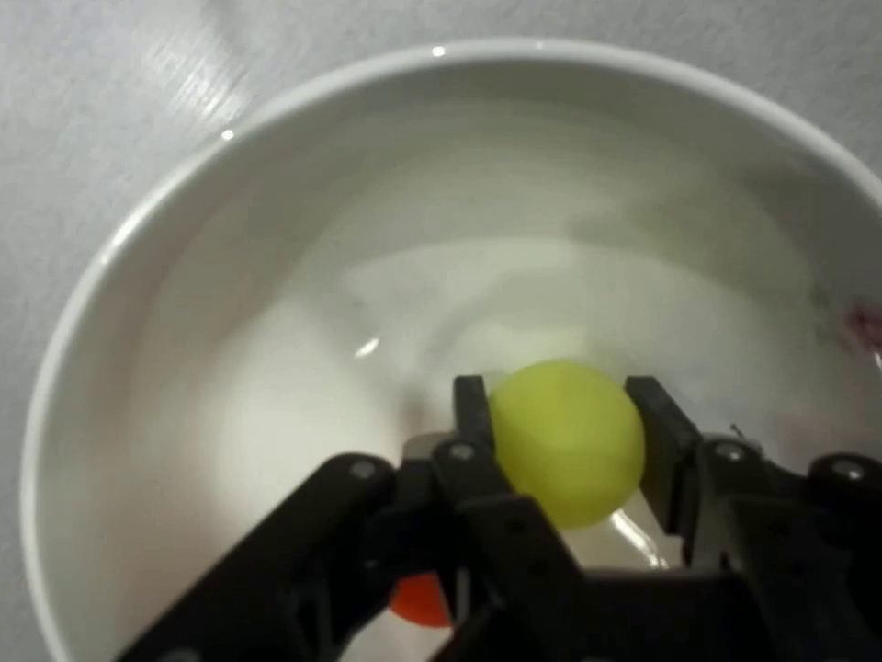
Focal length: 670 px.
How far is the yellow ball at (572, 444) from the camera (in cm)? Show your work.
Real size ~ 3.7 cm
Edges: (528, 366), (612, 514)
Apparent size = sqrt((612 - 528)**2 + (514 - 366)**2) = 170 px
Distance = focal length * real size / apparent size = 670 * 3.7 / 170 = 14.6 cm
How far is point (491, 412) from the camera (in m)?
0.153
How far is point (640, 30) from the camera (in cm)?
17.1
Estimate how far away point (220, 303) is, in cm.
15.3
